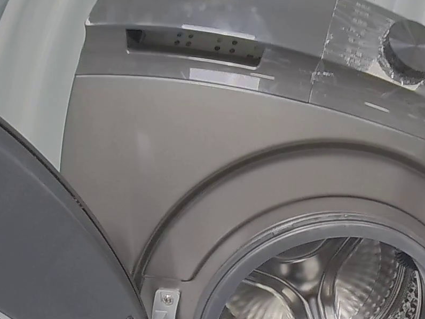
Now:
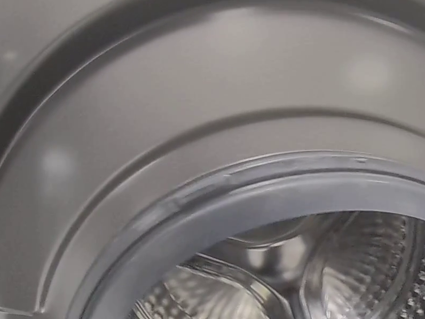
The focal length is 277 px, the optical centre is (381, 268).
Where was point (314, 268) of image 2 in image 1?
[327, 281]
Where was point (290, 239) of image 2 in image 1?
[309, 257]
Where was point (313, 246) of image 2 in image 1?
[326, 264]
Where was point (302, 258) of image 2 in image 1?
[318, 272]
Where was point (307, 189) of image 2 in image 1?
[325, 229]
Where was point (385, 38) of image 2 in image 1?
[355, 161]
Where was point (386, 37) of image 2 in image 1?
[356, 161]
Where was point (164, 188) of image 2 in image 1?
[267, 228]
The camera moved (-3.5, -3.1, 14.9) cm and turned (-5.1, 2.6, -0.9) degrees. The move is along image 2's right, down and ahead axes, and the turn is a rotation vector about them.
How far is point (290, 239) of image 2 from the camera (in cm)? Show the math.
Match in image 1: (309, 257)
Lens distortion: small
With the camera's turn undone = (309, 257) rotated by (5.1, -2.6, 0.9) degrees = (295, 231)
Disparity in y = 231 - 239 = -8 px, too small to triangulate
Estimated depth ≈ 39.9 cm
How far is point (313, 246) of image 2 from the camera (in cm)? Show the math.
Match in image 1: (326, 264)
Lens distortion: small
With the camera's turn undone = (326, 264) rotated by (5.1, -2.6, 0.9) degrees = (313, 238)
Disparity in y = 238 - 246 = -8 px, too small to triangulate
Estimated depth ≈ 41.8 cm
